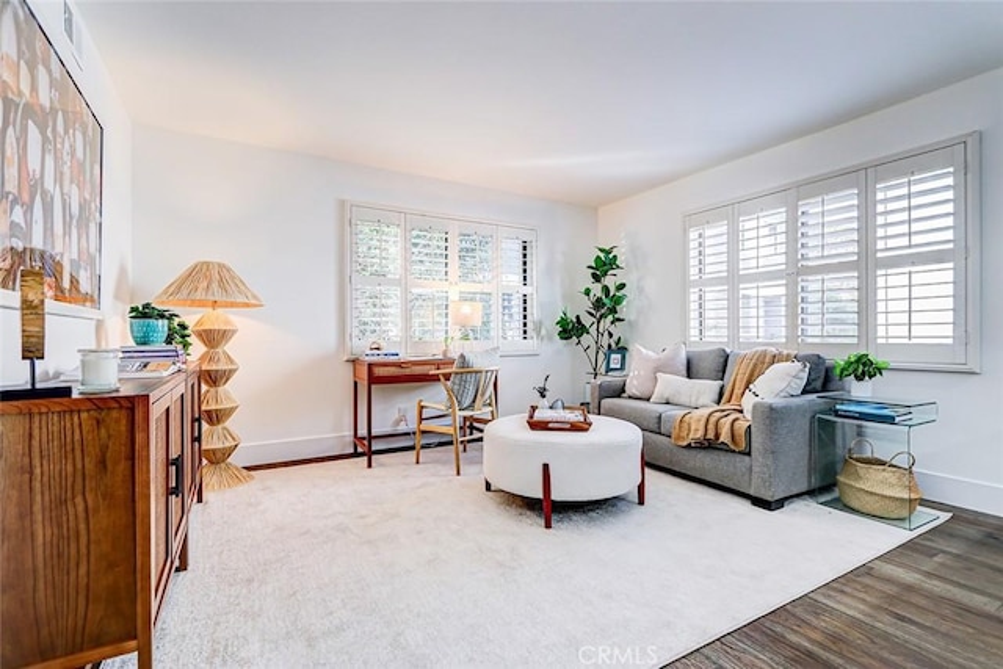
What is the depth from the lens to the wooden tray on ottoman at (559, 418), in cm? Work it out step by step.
Edges: (526, 420), (591, 421)
True size across the view ≈ 38.7 cm
Size in pixels = sqrt((591 - 526)^2 + (421 - 420)^2) = 65 px
Focal length ≈ 480 px
Distance from the camera = focal length * true size / size in pixels = 480 * 38.7 / 65 = 285.8 cm
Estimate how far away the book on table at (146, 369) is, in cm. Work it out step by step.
Edges: (119, 370), (180, 368)
True size across the view ≈ 24.4 cm
Size in pixels = sqrt((180 - 119)^2 + (370 - 368)^2) = 61 px
Distance from the camera = focal length * true size / size in pixels = 480 * 24.4 / 61 = 192.0 cm
